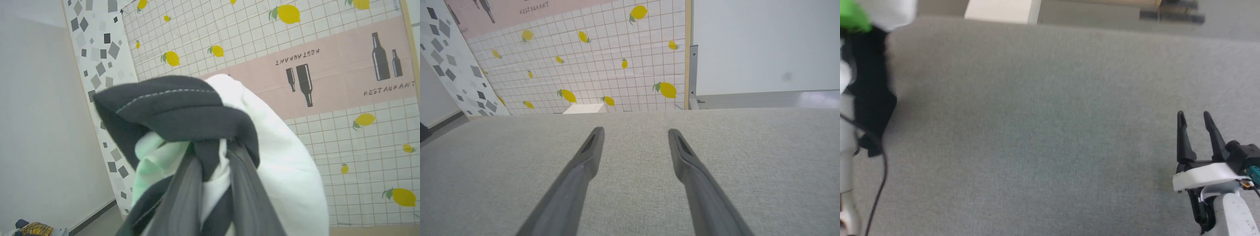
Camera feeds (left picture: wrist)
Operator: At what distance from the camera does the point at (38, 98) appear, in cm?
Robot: 113.7 cm.
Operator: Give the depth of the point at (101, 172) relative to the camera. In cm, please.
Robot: 152.5 cm.
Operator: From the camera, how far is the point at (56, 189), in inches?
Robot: 47.6 in.
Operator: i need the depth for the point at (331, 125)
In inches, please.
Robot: 26.6 in.
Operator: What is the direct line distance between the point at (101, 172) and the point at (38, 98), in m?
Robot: 0.819 m.
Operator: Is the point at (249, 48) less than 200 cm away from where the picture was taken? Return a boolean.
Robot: True
